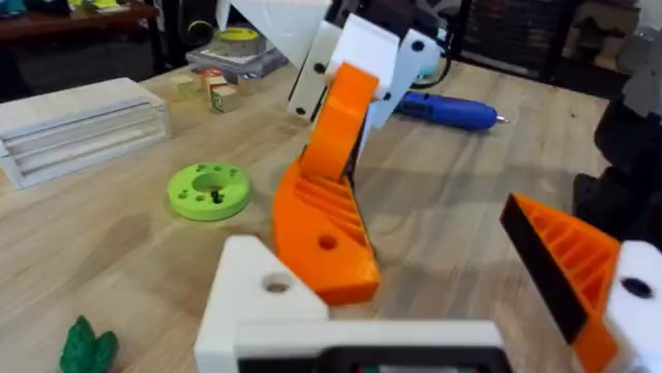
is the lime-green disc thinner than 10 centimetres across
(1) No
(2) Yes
2
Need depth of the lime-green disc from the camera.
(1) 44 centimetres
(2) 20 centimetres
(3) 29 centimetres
1
